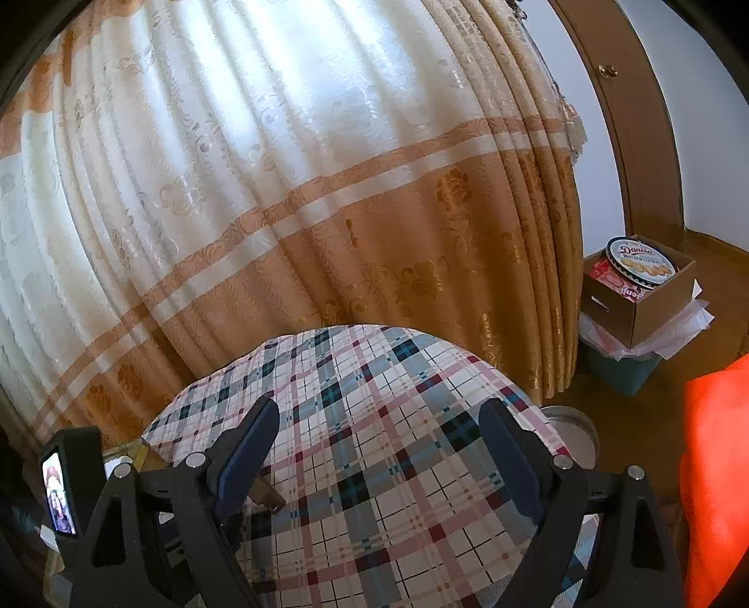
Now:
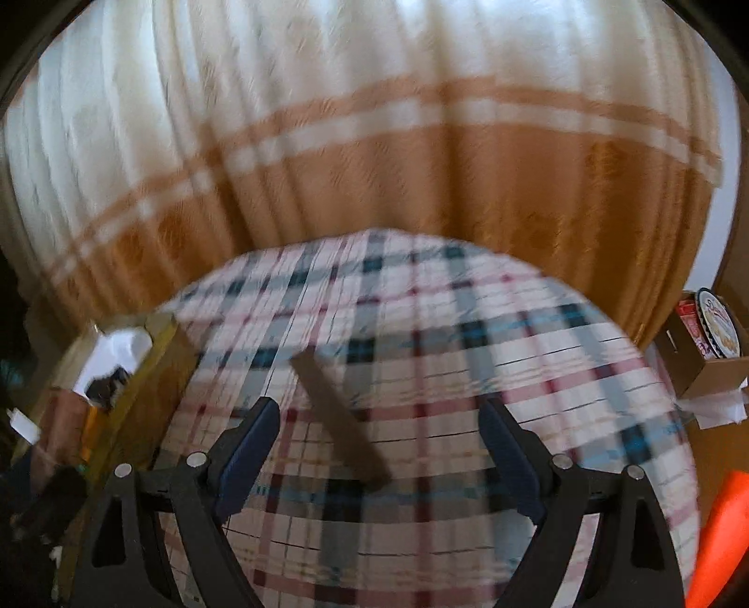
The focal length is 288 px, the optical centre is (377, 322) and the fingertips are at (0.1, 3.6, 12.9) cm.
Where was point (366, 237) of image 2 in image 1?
[263, 348]
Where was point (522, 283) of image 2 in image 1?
[366, 342]
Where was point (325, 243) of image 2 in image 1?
[238, 362]
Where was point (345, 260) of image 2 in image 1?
[251, 370]
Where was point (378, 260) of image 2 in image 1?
[271, 363]
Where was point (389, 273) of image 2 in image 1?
[278, 370]
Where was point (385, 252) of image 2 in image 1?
[276, 355]
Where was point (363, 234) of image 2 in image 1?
[262, 346]
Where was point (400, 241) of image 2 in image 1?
[285, 343]
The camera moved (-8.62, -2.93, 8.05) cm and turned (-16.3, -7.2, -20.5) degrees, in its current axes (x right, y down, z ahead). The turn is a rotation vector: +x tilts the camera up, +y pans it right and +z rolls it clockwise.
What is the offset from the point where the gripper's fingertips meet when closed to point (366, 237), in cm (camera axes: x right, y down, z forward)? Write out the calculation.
Match in image 1: (263, 348)
Lens distortion: too large to triangulate
Estimated depth ≈ 32.0 cm
Right of the camera ≈ -1.3 cm
Down from the camera ≈ -9.7 cm
From the fingertips = (right, down, depth) - fingertips = (-1.3, -9.7, 32.0) - (0.1, 3.6, 12.9) = (-1.4, -13.3, 19.1) cm
Between the fingers? no
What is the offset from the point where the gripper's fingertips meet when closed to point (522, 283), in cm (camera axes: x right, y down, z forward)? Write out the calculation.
Match in image 1: (366, 342)
Lens distortion: too large to triangulate
Estimated depth ≈ 21.7 cm
Right of the camera ≈ 12.0 cm
Down from the camera ≈ -3.2 cm
From the fingertips = (right, down, depth) - fingertips = (12.0, -3.2, 21.7) - (0.1, 3.6, 12.9) = (11.9, -6.8, 8.8) cm
Between the fingers? no
